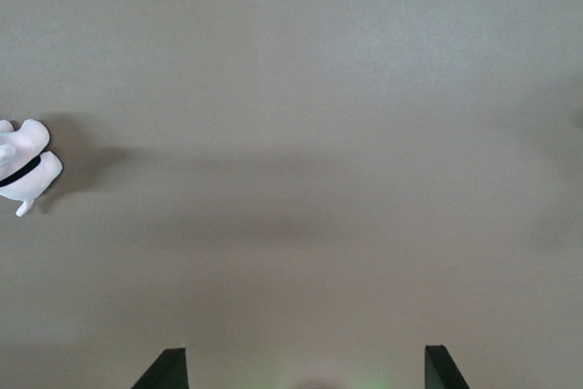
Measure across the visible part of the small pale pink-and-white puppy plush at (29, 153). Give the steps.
Actual size ≈ 13.9 cm
Opposite edges: (29, 119), (29, 209)
Size in pixels = 209 - 119 = 90 px
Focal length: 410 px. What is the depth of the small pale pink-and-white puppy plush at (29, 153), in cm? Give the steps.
Distance from the camera = focal length · actual size / size in pixels = 410 · 13.9 / 90 = 63.3 cm
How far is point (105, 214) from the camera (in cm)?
65.3
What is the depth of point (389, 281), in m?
0.672
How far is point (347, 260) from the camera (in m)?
0.664
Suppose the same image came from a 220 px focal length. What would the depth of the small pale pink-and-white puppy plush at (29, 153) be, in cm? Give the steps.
Distance from the camera = focal length · actual size / size in pixels = 220 · 13.9 / 90 = 34.0 cm
